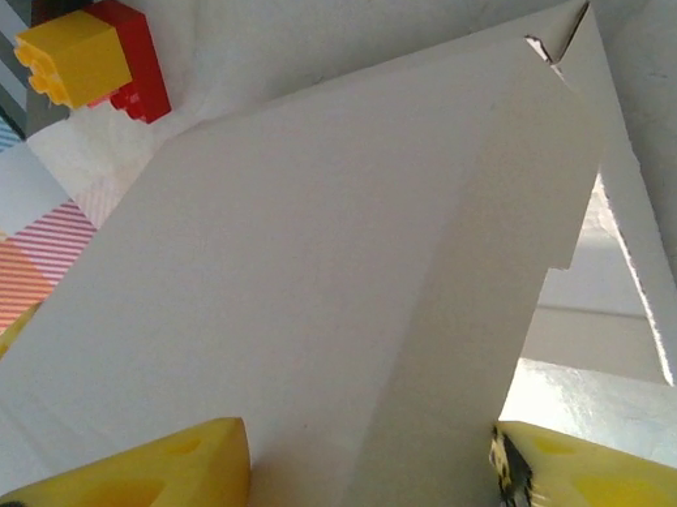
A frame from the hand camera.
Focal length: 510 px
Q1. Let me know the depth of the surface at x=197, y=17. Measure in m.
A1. 0.257 m

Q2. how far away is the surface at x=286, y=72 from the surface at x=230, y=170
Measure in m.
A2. 0.090 m

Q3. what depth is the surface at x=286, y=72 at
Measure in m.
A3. 0.240 m

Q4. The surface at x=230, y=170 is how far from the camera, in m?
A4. 0.171 m

